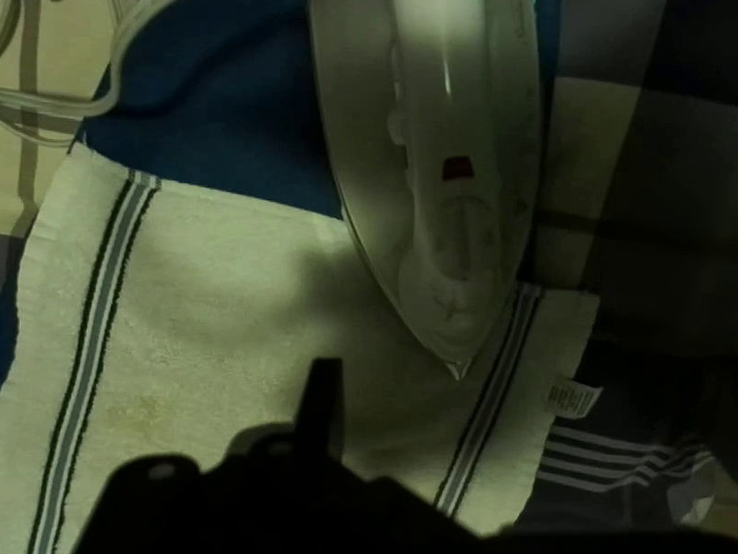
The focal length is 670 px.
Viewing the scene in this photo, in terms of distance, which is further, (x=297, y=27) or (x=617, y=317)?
(x=617, y=317)

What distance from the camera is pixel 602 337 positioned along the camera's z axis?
39.9 cm

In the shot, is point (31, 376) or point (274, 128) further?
point (31, 376)

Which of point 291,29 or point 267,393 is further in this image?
point 267,393

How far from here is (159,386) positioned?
0.397m

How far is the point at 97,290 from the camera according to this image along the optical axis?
38.3 centimetres

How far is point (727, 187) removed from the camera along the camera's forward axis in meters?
0.376

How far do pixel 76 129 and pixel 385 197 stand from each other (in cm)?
18.6

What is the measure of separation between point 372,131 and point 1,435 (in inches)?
11.31

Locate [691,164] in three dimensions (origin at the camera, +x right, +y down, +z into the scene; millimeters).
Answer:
(182, -64, 370)

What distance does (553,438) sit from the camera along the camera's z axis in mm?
415

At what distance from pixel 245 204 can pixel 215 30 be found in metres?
0.091

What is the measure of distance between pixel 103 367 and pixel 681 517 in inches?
15.64

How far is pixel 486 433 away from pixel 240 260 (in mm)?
180

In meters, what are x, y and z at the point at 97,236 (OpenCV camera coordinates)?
(-0.150, -0.022, 0.377)

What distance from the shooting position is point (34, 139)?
0.397 meters

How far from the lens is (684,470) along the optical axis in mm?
439

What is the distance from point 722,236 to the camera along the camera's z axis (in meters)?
0.388

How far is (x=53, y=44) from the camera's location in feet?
1.238

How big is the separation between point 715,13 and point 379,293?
9.22 inches

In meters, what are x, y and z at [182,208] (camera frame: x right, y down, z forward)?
(-0.102, -0.037, 0.373)
